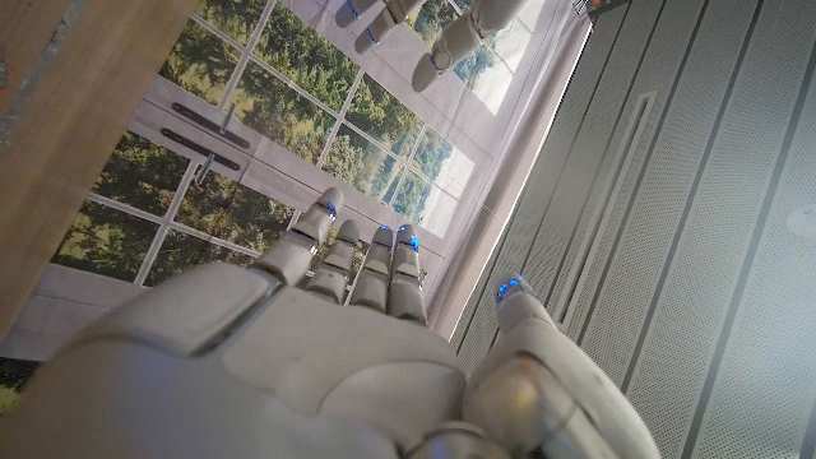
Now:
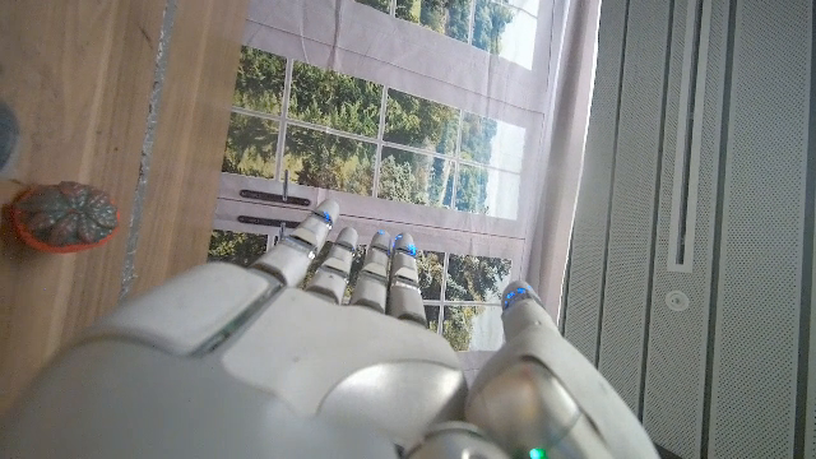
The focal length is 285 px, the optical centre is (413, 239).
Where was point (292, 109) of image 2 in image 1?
[260, 46]
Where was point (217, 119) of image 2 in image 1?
[171, 18]
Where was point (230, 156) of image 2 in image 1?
[173, 62]
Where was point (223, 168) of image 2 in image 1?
[161, 72]
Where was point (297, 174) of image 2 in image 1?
[244, 112]
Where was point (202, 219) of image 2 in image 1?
[116, 114]
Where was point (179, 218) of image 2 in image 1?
[86, 103]
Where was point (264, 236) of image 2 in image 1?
[186, 160]
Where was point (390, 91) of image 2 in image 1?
[366, 76]
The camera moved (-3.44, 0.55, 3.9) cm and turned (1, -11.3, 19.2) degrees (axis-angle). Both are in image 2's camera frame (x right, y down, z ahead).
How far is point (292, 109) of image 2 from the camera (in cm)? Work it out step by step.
Match in image 1: (260, 46)
Lens distortion: small, but non-square pixels can throw off triangulation
Depth by eye ~ 57.0 cm
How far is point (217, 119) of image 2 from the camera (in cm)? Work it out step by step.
Match in image 1: (171, 18)
Lens distortion: small, but non-square pixels can throw off triangulation
Depth by eye ~ 46.1 cm
